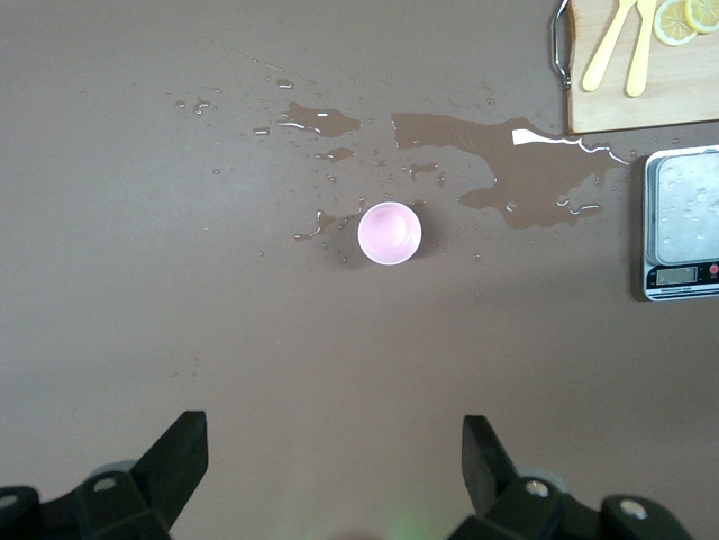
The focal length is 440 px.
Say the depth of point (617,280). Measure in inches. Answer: About 24 in
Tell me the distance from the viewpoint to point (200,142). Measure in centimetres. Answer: About 60 cm
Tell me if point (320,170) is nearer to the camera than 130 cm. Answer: Yes
